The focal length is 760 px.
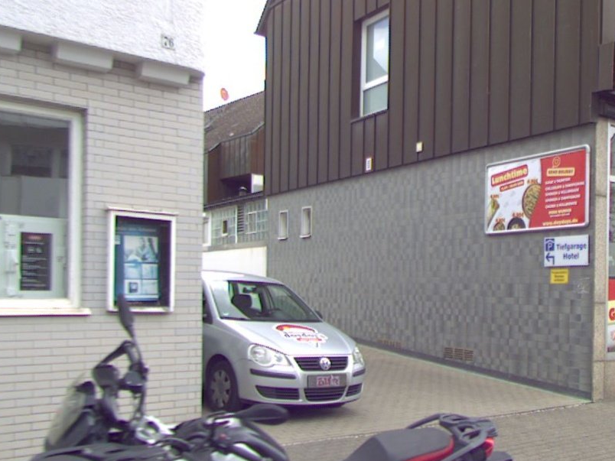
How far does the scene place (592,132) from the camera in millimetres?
10077

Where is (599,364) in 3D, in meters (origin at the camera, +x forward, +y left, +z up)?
(9.81, -3.93, -1.73)

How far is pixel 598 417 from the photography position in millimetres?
8386

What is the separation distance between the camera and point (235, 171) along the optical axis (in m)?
37.7

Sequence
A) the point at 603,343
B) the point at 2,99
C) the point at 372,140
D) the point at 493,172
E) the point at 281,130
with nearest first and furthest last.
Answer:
1. the point at 2,99
2. the point at 603,343
3. the point at 493,172
4. the point at 372,140
5. the point at 281,130

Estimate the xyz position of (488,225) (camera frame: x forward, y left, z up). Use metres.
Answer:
(11.76, -2.85, 0.07)

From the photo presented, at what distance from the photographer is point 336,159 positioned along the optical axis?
52.1 ft

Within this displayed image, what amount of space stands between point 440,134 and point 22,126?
691cm

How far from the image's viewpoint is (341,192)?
15804mm

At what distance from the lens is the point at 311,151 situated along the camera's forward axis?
16.8 metres

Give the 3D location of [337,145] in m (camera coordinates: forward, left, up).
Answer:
(15.91, -0.65, 1.68)

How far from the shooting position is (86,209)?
19.8ft

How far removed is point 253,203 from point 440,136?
8.21m

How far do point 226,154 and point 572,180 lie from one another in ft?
96.7

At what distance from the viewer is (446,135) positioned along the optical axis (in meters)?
12.6

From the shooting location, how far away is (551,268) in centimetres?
1058

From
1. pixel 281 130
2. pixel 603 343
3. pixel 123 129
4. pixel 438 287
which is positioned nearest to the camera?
pixel 123 129

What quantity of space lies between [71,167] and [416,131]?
8392 mm

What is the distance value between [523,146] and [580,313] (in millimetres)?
2616

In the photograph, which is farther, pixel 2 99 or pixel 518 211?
pixel 518 211

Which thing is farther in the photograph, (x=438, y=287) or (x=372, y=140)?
(x=372, y=140)

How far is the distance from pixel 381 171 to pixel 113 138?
349 inches

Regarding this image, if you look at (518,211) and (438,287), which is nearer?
(518,211)
